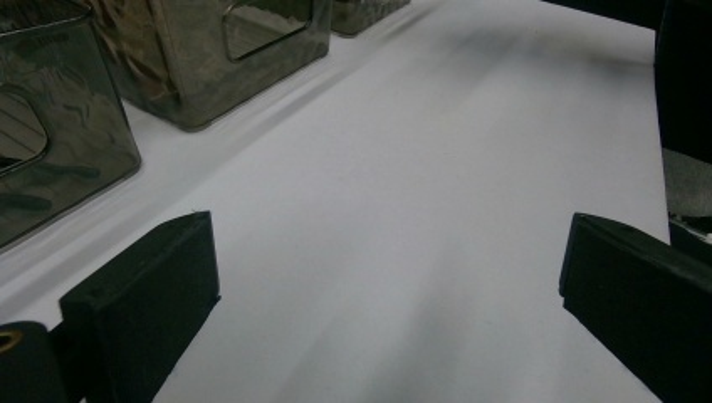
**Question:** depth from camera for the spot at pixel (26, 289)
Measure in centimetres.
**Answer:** Roughly 14.2 cm.

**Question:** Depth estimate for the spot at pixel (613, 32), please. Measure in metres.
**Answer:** It's 0.423 m away.

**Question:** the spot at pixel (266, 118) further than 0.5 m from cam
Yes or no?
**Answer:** No

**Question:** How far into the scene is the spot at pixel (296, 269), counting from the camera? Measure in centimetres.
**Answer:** 16.3 cm.

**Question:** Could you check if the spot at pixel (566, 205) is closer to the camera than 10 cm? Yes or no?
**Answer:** No

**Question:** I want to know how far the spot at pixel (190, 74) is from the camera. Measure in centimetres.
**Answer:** Depth: 19.5 cm.

